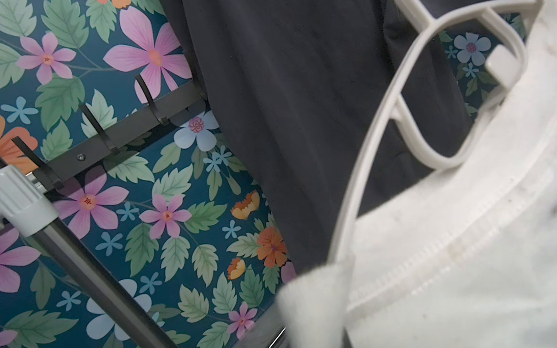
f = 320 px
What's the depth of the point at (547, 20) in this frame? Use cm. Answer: 14.6 centimetres
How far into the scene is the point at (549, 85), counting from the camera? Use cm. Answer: 11.9 centimetres
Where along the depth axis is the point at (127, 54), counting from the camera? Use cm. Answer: 51.5 centimetres
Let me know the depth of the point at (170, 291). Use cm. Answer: 57.7 centimetres
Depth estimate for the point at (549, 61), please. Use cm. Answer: 12.8 centimetres
